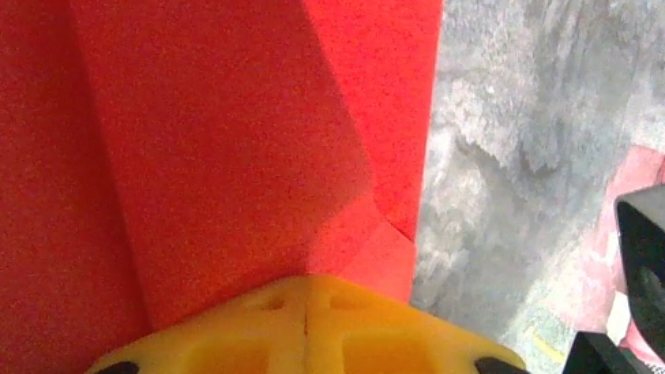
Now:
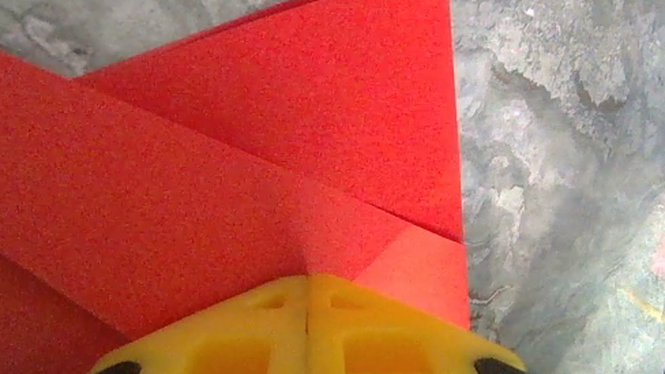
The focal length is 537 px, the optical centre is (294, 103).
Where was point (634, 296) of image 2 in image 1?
[546, 345]
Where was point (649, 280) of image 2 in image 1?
[558, 329]
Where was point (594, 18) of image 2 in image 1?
[539, 94]
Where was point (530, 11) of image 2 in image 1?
[491, 89]
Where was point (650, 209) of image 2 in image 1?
[565, 264]
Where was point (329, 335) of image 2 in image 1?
on the gripper
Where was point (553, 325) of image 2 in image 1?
out of view
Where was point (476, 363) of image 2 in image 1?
on the gripper
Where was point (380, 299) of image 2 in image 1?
on the gripper
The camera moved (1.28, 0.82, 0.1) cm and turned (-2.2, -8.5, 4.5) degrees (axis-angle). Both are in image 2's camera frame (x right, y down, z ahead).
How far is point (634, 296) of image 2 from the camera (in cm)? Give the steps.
In image 1: (546, 345)
Lens distortion: small
With the camera's turn undone = (546, 345) rotated by (2.2, 8.5, -4.5) degrees = (665, 316)
Disparity in x = 665 - 634 = 31 px
Pixels from centre = 665 - 294 = 371 px
Depth = (focal length · move right - pixels from centre · move ahead) / disparity = (537 · 1.28 - 371 · 0.1) / 31 = (687.36 - 37.1) / 31 = 650.26 / 31 = 21.0 cm
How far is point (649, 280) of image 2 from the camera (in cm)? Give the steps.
In image 1: (558, 329)
Lens distortion: small
With the camera's turn undone = (558, 329) rotated by (2.2, 8.5, -4.5) degrees = (679, 299)
Disparity in x = 679 - 649 = 30 px
Pixels from centre = 679 - 294 = 385 px
Depth = (focal length · move right - pixels from centre · move ahead) / disparity = (537 · 1.28 - 385 · 0.1) / 30 = (687.36 - 38.5) / 30 = 648.86 / 30 = 21.6 cm
